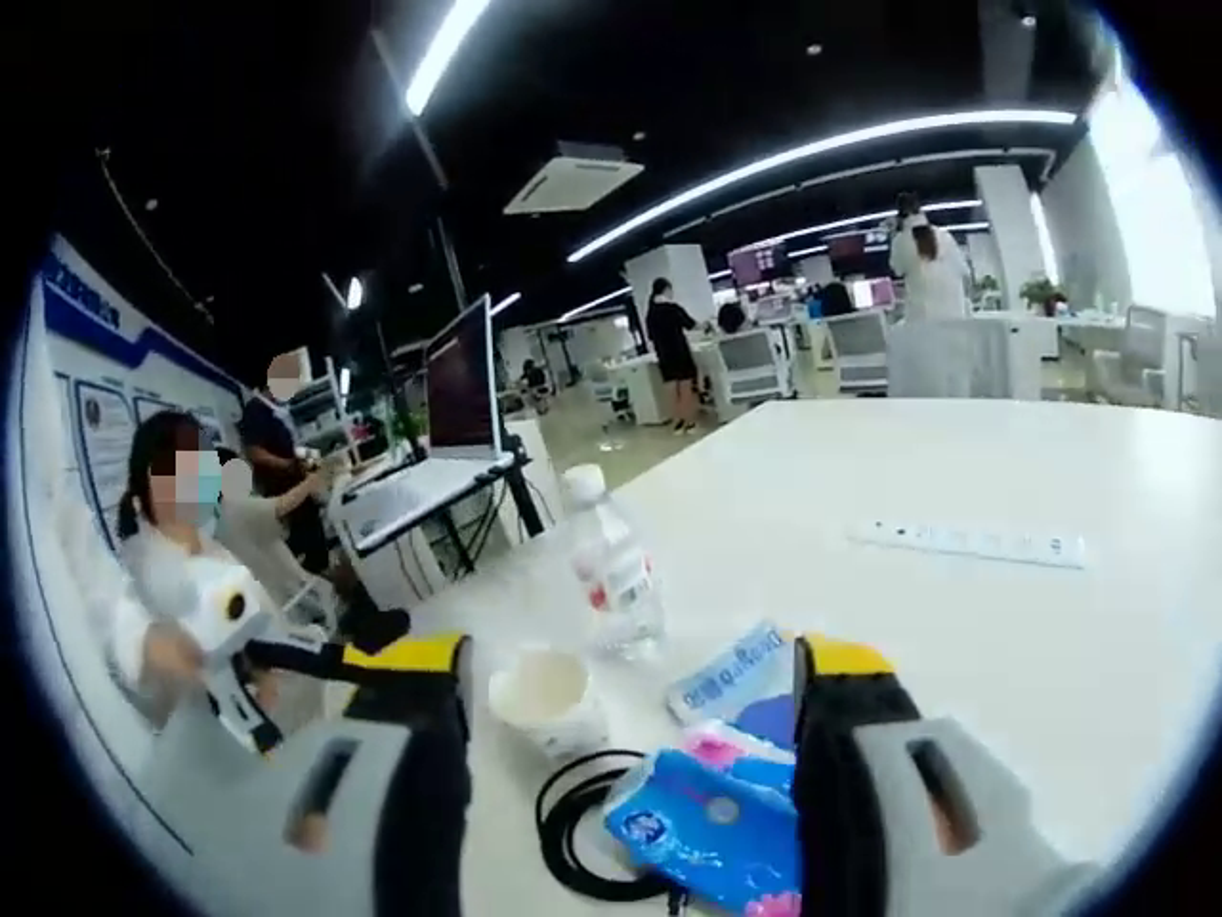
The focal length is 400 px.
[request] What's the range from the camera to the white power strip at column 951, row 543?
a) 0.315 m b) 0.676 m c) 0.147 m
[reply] a
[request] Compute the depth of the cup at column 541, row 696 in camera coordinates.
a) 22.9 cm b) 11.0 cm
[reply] a
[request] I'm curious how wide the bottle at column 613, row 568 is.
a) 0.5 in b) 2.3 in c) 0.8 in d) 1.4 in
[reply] b
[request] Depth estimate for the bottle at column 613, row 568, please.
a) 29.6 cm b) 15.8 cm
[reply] a
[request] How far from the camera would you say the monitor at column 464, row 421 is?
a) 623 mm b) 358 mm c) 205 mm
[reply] a
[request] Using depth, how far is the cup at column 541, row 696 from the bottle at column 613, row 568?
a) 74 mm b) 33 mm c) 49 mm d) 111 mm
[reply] d
